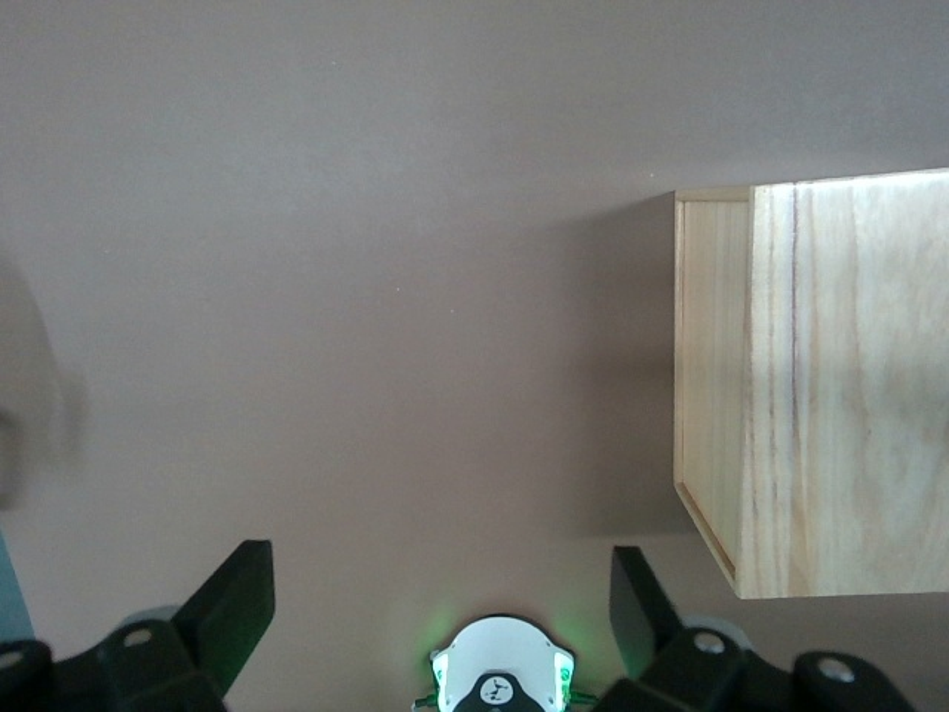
Q: Relative to the gripper's current aim, how far over and up or down is the box near [829, 386]?
A: Move 11.0 inches right and 0.8 inches up.
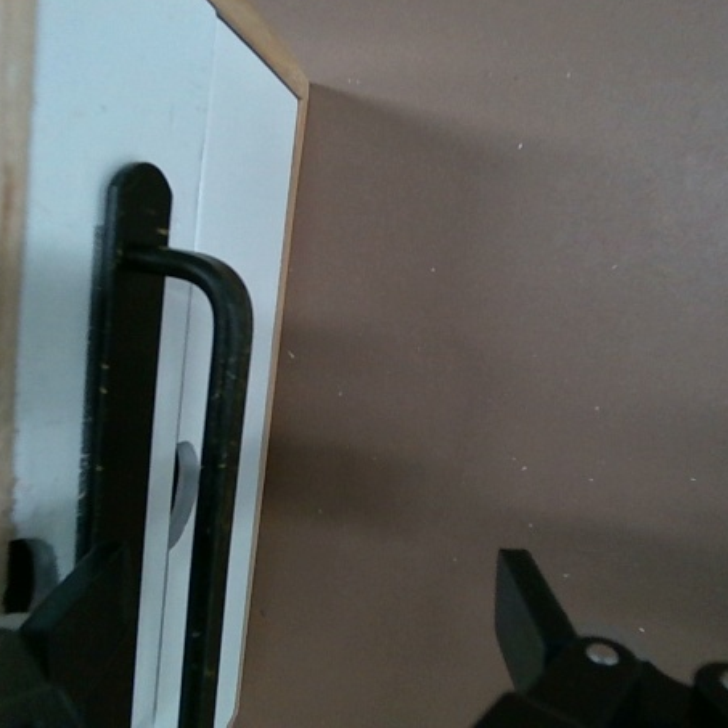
Q: Relative to the gripper's current aim, how far over and up or down is the drawer near [238, 312]?
A: Move 0.7 inches left and 2.8 inches up.
